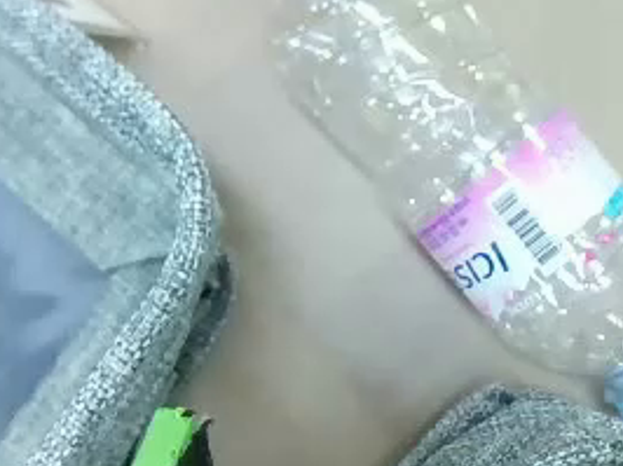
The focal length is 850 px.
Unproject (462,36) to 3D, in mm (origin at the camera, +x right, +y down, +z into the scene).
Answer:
(43, -57, 238)

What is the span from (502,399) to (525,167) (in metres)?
0.077

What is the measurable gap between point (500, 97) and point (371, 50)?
0.040 m

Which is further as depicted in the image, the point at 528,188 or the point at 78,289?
the point at 78,289

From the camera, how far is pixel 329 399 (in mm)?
261

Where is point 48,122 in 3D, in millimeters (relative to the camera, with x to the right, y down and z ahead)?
(-79, -32, 245)

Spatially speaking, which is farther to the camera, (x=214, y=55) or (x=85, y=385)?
(x=214, y=55)

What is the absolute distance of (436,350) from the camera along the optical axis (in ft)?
0.863

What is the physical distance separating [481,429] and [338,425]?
0.215 ft

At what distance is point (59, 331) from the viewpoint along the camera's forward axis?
0.255 metres

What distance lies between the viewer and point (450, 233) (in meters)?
0.225

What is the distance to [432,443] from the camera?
0.814 feet

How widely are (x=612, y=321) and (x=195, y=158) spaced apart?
127mm

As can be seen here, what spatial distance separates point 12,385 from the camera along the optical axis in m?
0.254

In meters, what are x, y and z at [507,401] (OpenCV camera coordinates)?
(0.058, 0.051, 0.250)

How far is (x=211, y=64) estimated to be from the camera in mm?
269

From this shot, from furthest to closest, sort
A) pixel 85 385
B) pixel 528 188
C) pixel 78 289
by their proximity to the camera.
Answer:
1. pixel 78 289
2. pixel 528 188
3. pixel 85 385

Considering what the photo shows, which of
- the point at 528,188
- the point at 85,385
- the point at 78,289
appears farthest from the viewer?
the point at 78,289

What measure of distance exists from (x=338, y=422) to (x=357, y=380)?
14mm

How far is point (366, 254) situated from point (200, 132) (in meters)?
0.065

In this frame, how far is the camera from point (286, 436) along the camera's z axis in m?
0.260

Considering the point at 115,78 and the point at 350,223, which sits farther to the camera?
the point at 350,223

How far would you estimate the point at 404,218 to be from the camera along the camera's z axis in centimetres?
26.2
